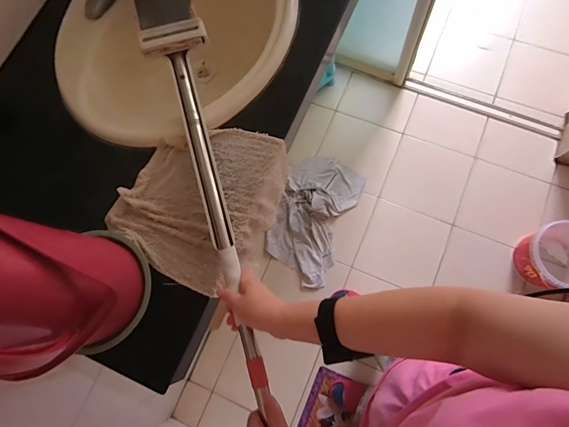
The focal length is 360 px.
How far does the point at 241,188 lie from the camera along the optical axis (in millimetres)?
629

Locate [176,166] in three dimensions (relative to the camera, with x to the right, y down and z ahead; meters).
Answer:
(-0.191, -0.082, 0.648)

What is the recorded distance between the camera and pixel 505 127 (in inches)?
59.17

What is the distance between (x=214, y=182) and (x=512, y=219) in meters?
1.30

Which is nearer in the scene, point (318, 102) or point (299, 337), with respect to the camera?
point (299, 337)

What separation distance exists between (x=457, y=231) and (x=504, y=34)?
40.43 inches

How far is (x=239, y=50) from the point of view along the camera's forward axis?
0.80 metres

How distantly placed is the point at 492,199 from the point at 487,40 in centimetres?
82.3

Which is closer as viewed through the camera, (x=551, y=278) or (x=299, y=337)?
(x=299, y=337)

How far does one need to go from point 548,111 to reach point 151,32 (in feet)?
5.46

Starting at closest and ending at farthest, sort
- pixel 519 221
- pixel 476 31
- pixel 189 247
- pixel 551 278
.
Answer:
pixel 189 247, pixel 551 278, pixel 519 221, pixel 476 31

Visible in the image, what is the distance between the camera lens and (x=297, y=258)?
1379 mm

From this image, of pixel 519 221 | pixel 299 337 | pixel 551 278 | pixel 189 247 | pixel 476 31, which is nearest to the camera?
pixel 299 337

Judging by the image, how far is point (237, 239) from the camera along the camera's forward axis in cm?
60.9

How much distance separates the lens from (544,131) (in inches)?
59.54

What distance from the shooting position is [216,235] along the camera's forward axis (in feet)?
1.86

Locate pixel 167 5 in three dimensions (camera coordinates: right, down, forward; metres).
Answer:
(-0.216, -0.384, 0.676)

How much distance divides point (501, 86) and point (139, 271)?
5.500 feet

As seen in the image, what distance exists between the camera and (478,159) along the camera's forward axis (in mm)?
1479

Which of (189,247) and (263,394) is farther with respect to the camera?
(189,247)

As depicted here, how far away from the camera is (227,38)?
0.78 metres

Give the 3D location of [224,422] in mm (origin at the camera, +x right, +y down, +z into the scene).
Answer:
(-203, 710, 1234)

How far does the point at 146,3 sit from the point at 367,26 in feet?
3.01
